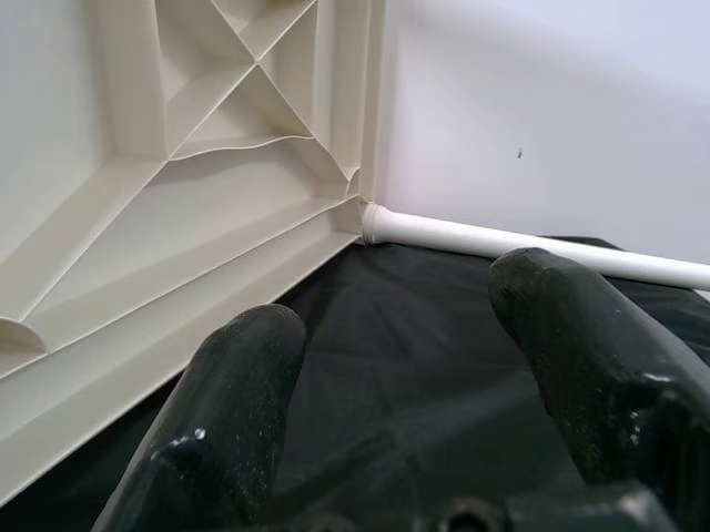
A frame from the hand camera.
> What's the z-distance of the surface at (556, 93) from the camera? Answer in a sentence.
The surface at (556, 93) sits 508 mm from the camera.
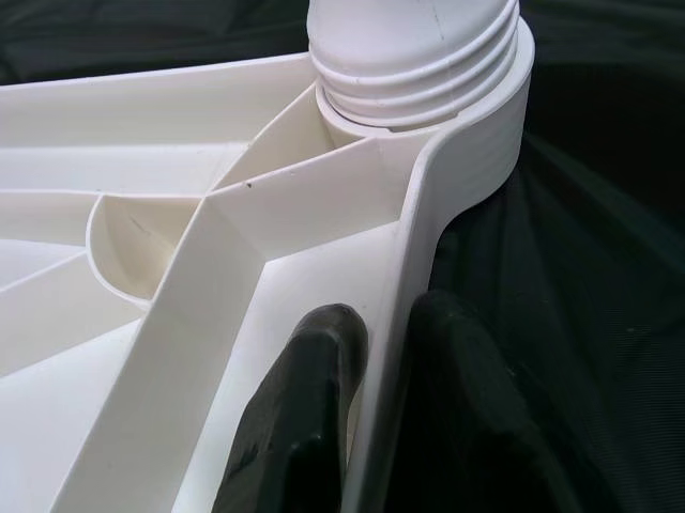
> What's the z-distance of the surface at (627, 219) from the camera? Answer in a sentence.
The surface at (627, 219) sits 118 mm from the camera.
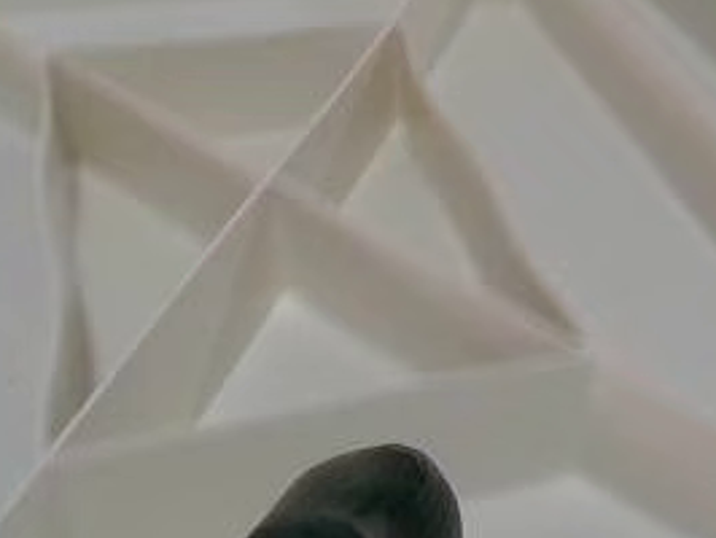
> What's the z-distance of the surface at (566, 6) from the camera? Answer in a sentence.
The surface at (566, 6) sits 361 mm from the camera.
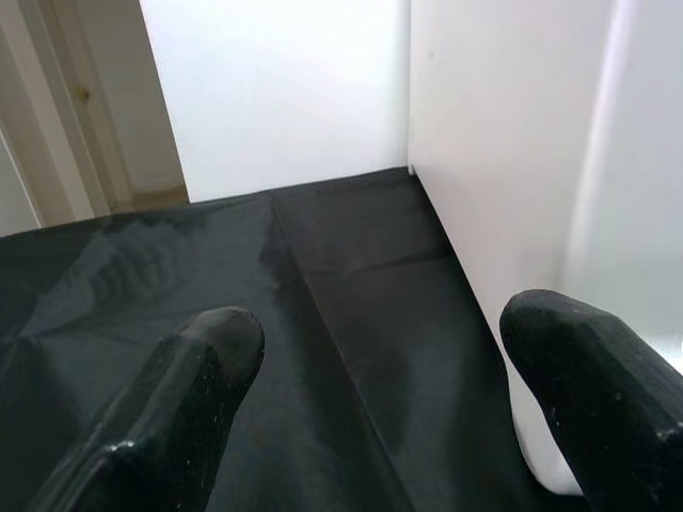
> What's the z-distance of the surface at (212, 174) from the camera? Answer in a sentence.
The surface at (212, 174) sits 577 mm from the camera.
